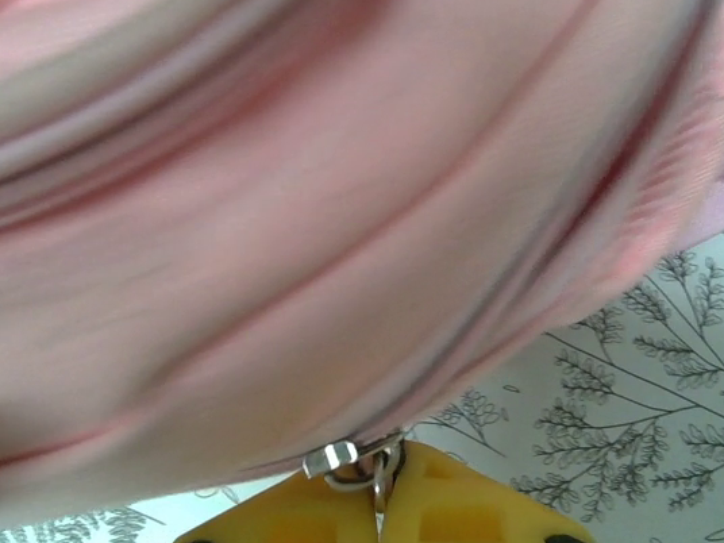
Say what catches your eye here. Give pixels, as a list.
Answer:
- blurred pink student bag [314,196]

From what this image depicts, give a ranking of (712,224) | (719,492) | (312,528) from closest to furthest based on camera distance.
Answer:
1. (312,528)
2. (719,492)
3. (712,224)

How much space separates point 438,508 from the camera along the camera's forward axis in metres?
0.071

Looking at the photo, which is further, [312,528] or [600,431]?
[600,431]

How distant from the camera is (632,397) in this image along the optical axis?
0.516 ft

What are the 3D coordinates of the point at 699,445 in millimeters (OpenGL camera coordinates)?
(100, -51, -152)

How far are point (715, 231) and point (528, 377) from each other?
80 mm

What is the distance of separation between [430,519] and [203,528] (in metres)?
0.030

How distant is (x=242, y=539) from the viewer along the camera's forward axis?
63mm

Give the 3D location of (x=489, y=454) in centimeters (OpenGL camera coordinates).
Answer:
(3.8, -5.5, -15.6)

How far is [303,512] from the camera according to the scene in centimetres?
7.1

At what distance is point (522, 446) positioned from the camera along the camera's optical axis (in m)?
0.156

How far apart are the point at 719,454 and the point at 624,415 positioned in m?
0.028

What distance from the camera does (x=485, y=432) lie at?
0.158 meters

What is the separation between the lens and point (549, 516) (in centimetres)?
6.6

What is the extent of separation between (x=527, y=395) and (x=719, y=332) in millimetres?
64

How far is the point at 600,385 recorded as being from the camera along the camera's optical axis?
159mm

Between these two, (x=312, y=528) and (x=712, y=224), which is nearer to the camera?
(x=312, y=528)
